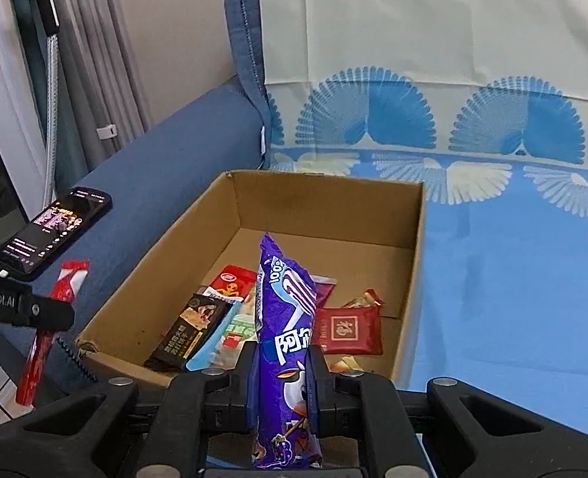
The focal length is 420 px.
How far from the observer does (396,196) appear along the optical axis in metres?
0.54

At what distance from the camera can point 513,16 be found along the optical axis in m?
0.62

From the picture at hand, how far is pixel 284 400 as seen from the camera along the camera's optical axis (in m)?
0.11

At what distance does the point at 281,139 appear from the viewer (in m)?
0.86

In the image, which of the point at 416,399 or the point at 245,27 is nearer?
the point at 416,399

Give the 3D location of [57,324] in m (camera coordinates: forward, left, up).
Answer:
(0.215, 0.137, -0.049)

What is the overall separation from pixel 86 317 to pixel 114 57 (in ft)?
2.93

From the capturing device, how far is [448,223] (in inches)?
25.74

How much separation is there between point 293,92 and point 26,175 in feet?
2.81

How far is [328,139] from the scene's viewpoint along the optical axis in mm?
834

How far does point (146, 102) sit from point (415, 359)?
1096mm

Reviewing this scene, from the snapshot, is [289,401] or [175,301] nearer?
[289,401]

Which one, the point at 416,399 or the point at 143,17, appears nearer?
the point at 416,399

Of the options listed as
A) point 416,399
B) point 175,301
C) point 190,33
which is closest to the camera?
point 416,399

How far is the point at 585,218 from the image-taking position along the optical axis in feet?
1.98

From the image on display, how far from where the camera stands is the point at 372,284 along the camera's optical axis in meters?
0.53

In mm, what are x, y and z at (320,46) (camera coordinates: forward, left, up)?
(761, -52, 373)

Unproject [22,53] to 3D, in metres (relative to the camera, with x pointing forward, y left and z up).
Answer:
(0.840, 0.685, 0.480)

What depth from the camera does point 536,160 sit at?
71.5cm

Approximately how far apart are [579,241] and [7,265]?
2.607 feet

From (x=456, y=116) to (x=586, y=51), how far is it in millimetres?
301

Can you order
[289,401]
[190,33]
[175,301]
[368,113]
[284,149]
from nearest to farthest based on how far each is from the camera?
[289,401]
[175,301]
[368,113]
[284,149]
[190,33]

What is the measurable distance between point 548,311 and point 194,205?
48.3 centimetres
